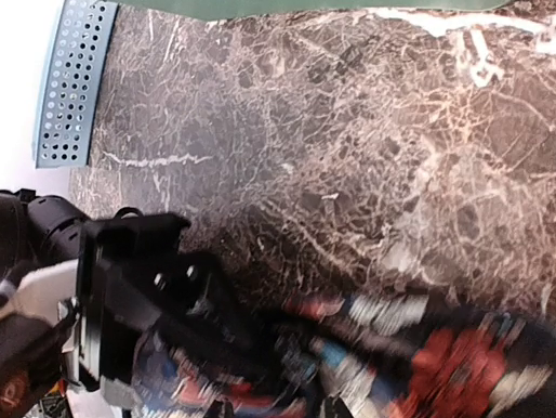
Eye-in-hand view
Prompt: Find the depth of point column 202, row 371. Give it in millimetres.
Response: roughly 123mm

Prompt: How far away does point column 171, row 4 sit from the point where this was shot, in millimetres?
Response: roughly 181mm

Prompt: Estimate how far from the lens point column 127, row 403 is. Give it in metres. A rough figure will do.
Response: roughly 0.15m

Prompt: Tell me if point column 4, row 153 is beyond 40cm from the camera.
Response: yep

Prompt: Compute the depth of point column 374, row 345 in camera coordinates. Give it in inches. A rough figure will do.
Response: roughly 5in

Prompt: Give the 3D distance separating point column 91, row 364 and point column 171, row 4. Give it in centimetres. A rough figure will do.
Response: roughly 19cm

